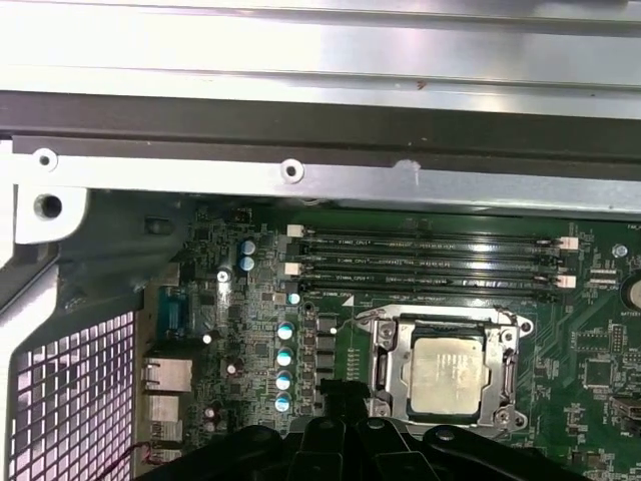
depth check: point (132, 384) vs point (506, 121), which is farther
point (132, 384)
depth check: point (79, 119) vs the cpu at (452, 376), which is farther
the cpu at (452, 376)
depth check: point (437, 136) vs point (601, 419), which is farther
point (601, 419)
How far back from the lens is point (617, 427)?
0.234 meters
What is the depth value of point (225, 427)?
0.229 meters
